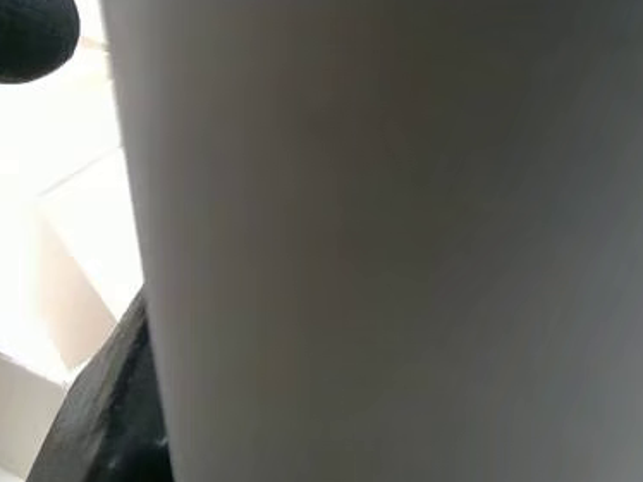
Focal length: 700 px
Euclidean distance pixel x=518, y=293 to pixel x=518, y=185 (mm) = 9
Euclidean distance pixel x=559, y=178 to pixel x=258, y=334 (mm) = 29
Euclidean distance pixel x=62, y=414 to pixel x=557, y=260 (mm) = 49
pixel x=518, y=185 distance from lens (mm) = 51
